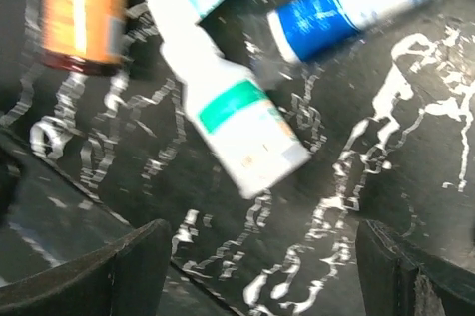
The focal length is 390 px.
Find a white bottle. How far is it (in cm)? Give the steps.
Position in the image: (236, 117)
Endpoints: (178, 32), (279, 180)
Apparent size = √((279 - 178)² + (180 - 32)²) = 179 px
Real size ≈ 10.2 cm
Distance = focal length · real size / apparent size = 390 · 10.2 / 179 = 22.2 cm
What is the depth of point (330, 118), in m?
0.236
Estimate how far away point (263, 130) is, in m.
0.208
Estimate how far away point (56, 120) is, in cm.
29.5
